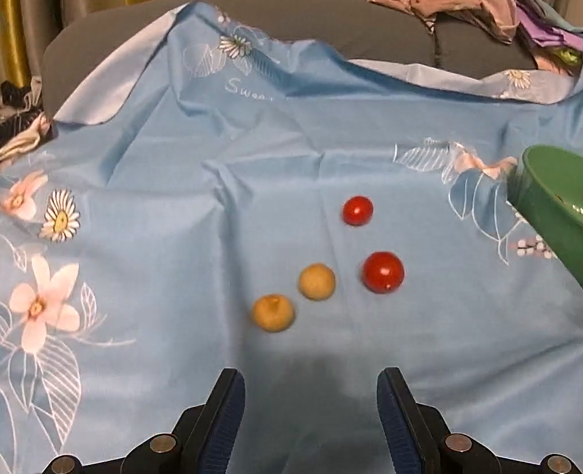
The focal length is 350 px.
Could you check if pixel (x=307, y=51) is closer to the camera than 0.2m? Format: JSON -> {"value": false}
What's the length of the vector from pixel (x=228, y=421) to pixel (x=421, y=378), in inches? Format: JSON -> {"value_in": 6}
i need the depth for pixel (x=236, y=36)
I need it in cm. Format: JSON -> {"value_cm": 50}
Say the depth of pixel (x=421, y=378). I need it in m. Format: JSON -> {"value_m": 0.20}
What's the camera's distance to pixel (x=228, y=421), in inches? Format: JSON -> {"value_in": 4}
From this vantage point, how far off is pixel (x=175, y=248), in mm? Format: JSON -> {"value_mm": 272}
